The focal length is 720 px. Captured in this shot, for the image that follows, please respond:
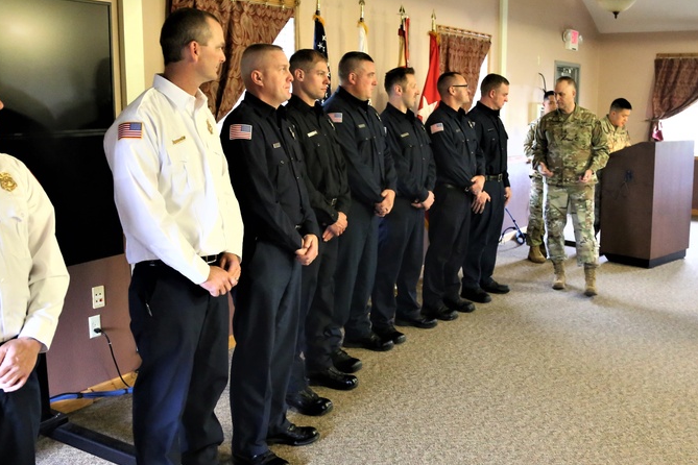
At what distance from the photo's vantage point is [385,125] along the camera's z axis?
4.59 meters

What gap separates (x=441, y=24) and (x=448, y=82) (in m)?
1.65

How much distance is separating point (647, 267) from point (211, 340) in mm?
4952

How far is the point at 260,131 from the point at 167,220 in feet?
2.24

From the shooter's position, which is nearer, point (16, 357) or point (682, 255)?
point (16, 357)

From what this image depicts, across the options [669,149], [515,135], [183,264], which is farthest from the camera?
[515,135]

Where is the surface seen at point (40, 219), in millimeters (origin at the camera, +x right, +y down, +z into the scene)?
(-880, -37, 2091)

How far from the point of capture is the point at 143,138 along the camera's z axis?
2.31 m

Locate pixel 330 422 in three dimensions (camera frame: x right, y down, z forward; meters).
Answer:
(-0.09, 0.89, 3.36)

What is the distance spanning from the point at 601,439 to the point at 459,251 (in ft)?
6.81

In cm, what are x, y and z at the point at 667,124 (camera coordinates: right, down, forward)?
(445, -151, 982)

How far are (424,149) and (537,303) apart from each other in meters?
1.58

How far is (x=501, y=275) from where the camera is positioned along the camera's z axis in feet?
20.3

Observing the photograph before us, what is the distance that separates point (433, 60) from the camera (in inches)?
243

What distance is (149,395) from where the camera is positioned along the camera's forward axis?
242cm

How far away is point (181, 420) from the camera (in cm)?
254

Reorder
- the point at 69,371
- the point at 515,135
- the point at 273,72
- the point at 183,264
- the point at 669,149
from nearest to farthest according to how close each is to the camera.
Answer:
the point at 183,264 → the point at 273,72 → the point at 69,371 → the point at 669,149 → the point at 515,135

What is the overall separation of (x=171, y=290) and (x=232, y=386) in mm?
616

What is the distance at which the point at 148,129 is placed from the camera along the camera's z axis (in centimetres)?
234

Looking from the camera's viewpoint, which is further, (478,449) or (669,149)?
(669,149)

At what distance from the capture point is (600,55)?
10.1 m

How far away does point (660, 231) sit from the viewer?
21.0ft
